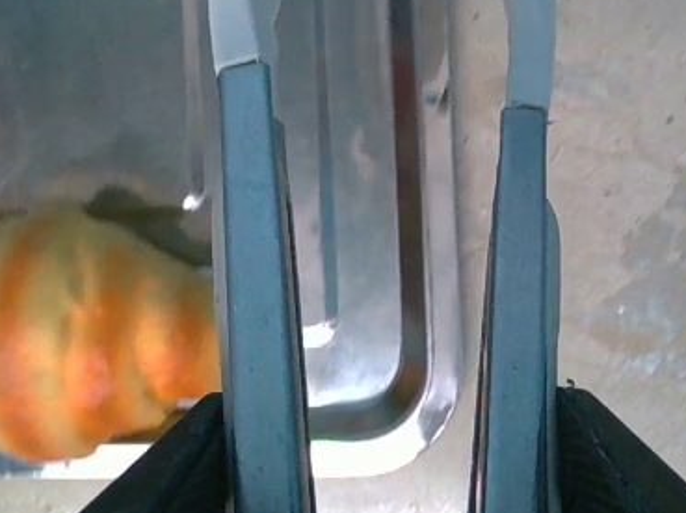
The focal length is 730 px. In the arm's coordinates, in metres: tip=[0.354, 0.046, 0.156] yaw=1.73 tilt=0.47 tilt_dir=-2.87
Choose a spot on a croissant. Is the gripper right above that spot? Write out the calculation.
Croissant: at (13, 326)
Where the gripper would land: (423, 270)
Gap right in the picture ≈ -0.114 m
Gap up in the picture ≈ -0.010 m
Picture right, in the arm's axes = (cos(yaw), sin(yaw)) = (cos(1.73), sin(1.73)) = (-0.159, 0.987)
Picture up, in the arm's axes = (-sin(yaw), cos(yaw)) = (-0.987, -0.159)
Move = gap right × picture right + gap up × picture up = -0.114 × (-0.159, 0.987) + (-0.010) × (-0.987, -0.159) = (0.028, -0.111) m
New position = tip + move = (0.354, 0.046) + (0.028, -0.111) = (0.382, -0.065) m
Distance to move = √(0.028² + (-0.111)²) = 0.114 m
Lined up (within 0.02 m)? 0.114 ≥ 0.02, so no
